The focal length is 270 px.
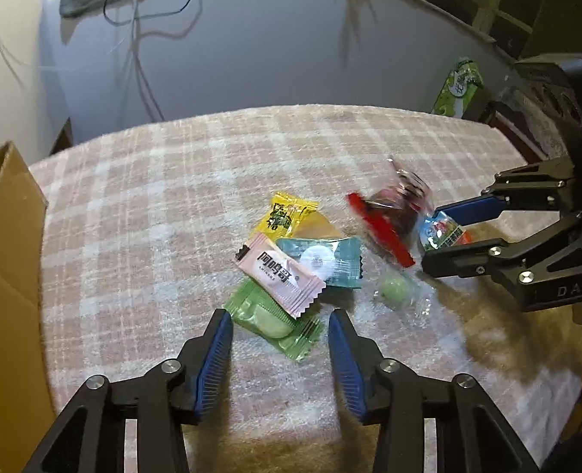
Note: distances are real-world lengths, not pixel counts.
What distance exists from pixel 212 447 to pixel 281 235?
11.4 cm

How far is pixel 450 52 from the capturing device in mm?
596

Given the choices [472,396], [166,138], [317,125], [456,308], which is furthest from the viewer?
[317,125]

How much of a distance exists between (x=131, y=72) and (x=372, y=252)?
608 mm

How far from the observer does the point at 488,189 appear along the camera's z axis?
151 millimetres

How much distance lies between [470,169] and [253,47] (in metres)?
0.52

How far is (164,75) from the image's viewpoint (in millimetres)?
465

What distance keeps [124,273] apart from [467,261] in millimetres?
189

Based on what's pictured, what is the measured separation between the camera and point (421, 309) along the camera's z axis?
5.52 inches

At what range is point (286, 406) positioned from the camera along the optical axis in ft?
0.33

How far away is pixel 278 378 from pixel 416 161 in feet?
0.72

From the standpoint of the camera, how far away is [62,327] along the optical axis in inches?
3.87

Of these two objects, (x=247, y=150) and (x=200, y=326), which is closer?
(x=200, y=326)

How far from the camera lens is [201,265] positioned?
135 mm

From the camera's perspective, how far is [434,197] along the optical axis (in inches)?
7.87

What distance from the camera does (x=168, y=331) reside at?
11.2cm

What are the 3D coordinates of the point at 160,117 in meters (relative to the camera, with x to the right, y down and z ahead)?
(-0.318, -0.298, 0.549)

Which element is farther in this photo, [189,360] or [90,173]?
[90,173]

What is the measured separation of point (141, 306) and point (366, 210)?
0.426ft

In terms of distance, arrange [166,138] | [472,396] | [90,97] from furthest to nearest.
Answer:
[90,97]
[166,138]
[472,396]

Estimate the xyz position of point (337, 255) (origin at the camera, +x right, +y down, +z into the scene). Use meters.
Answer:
(0.022, 0.009, 0.126)

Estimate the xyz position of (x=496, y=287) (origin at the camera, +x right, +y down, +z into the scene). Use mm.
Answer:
(163, 38, 159)

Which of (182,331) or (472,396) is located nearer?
(472,396)
